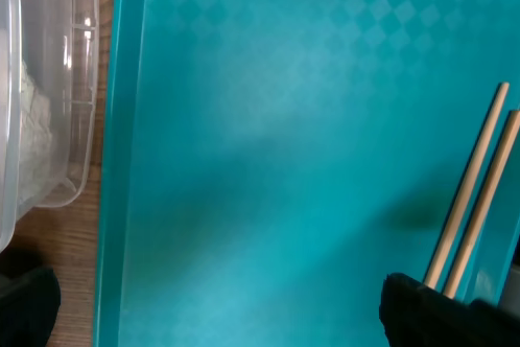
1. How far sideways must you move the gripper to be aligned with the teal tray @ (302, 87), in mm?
Right by 55 millimetres.
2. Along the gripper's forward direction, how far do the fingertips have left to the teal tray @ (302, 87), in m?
Approximately 0.160 metres.
